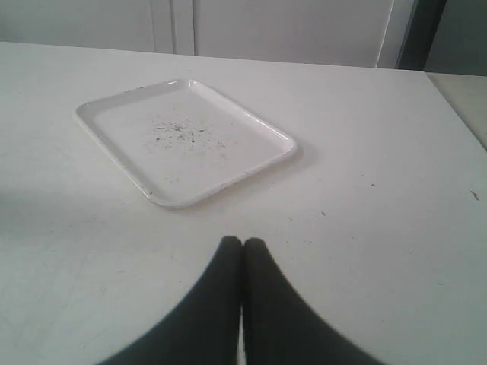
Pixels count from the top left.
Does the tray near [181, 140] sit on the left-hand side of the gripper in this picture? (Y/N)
Y.
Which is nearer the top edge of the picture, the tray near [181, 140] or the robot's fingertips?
The tray near [181, 140].
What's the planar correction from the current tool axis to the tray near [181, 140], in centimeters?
left by 7.1 / down by 5.9
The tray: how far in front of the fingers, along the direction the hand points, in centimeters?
34.4
